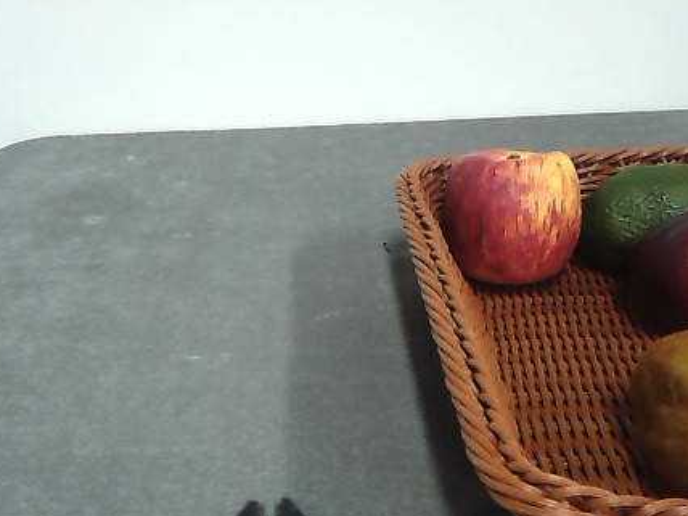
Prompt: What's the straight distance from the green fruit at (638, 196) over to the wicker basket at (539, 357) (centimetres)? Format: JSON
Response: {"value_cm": 11.1}

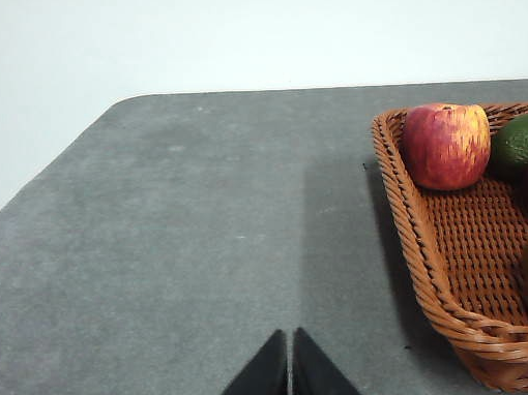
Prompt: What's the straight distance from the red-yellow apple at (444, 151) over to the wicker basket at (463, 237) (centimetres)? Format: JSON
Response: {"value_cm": 6.9}

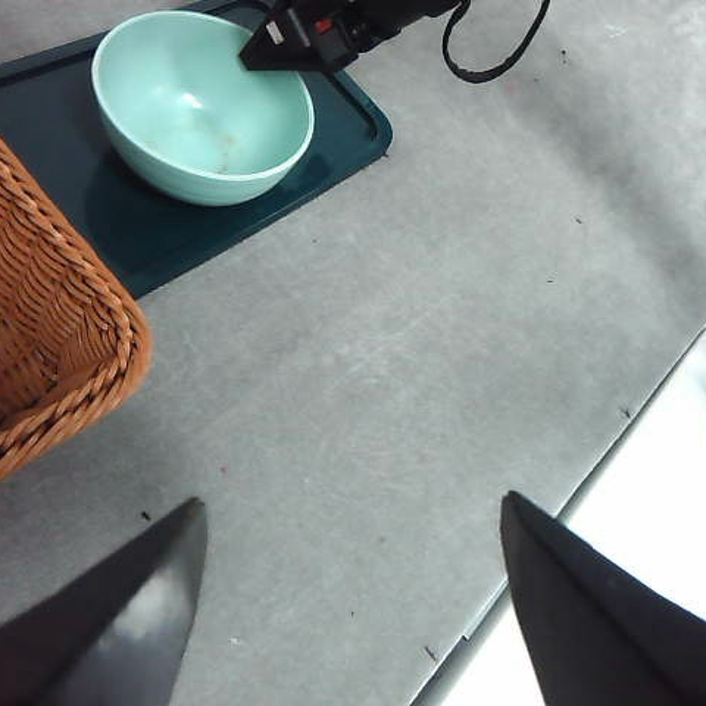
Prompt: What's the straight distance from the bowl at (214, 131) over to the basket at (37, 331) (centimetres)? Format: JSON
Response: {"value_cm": 18.2}

